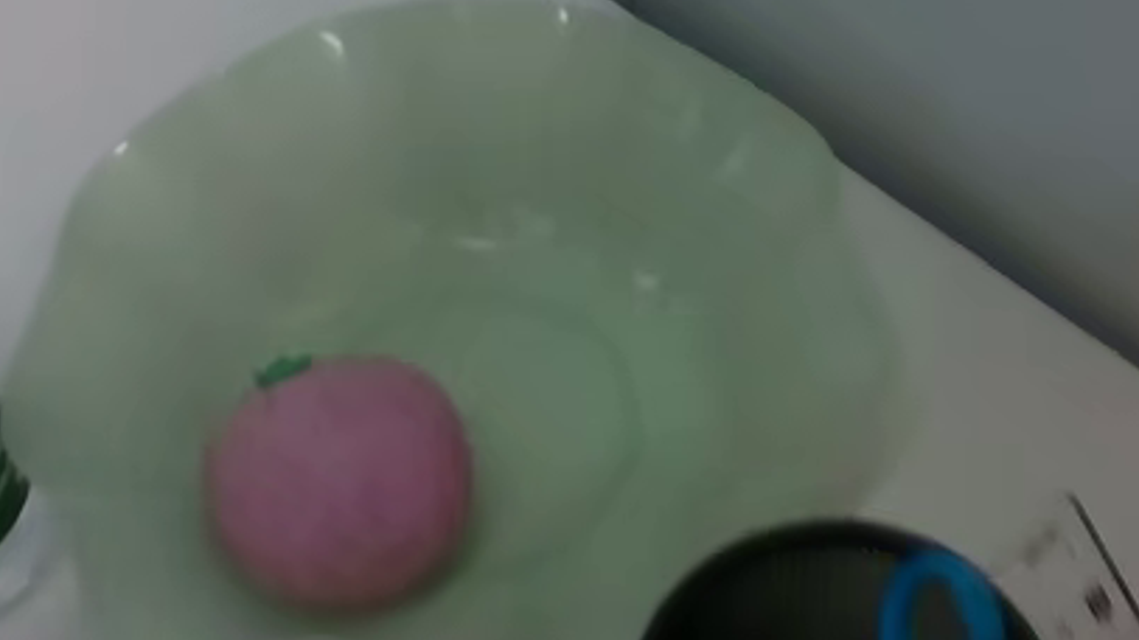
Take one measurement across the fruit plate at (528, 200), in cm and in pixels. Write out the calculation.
Real span: about 21.8 cm
Edges: (86, 589), (795, 116)
Span in the image = sqrt((795 - 86)^2 + (589 - 116)^2) = 852 px
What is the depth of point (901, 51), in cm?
48.3
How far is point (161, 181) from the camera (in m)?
0.459
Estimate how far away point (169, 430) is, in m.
0.443
